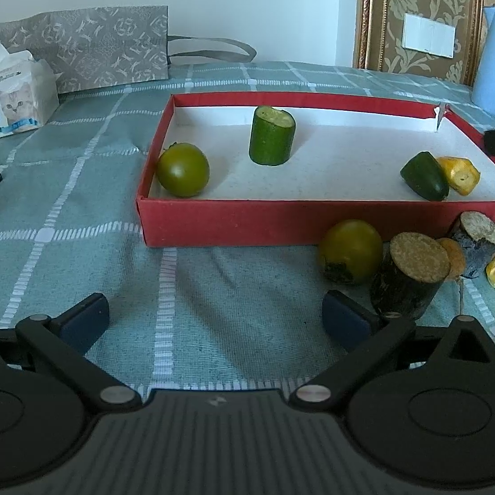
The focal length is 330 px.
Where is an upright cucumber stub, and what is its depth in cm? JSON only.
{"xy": [272, 135], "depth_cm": 24.6}
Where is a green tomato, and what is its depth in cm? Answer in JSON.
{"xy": [183, 169], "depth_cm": 21.5}
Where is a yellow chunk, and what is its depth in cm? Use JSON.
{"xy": [459, 176], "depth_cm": 21.7}
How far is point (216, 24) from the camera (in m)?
0.688
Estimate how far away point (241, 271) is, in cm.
17.8
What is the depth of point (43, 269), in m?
0.178
